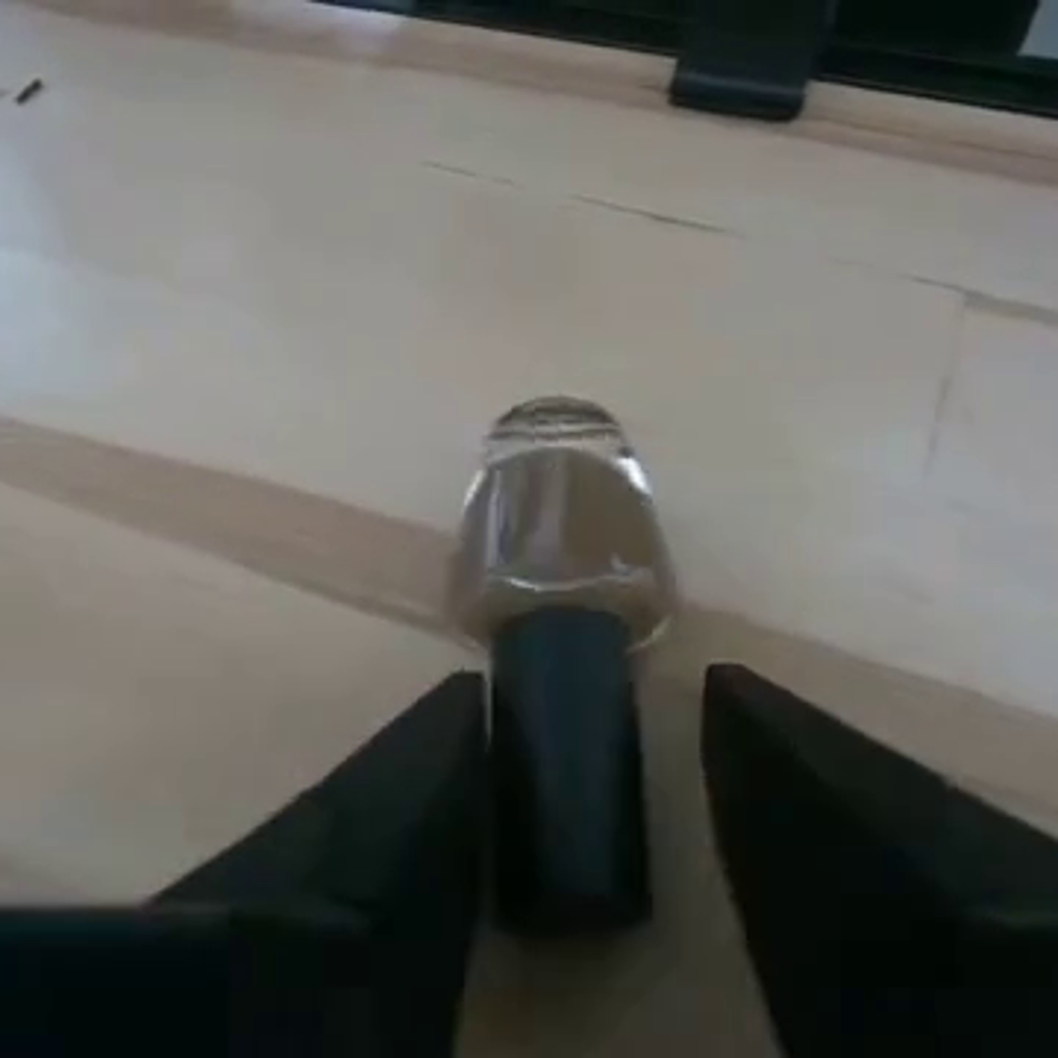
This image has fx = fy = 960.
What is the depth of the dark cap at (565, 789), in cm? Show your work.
Actual size: about 3.3 cm
Edges: (553, 606), (575, 932)
Apparent size = sqrt((575 - 553)^2 + (932 - 606)^2) = 327 px
Distance = focal length * actual size / apparent size = 960 * 3.3 / 327 = 9.7 cm
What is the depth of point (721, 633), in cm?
12.0
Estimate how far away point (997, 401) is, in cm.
13.8
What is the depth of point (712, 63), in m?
0.185
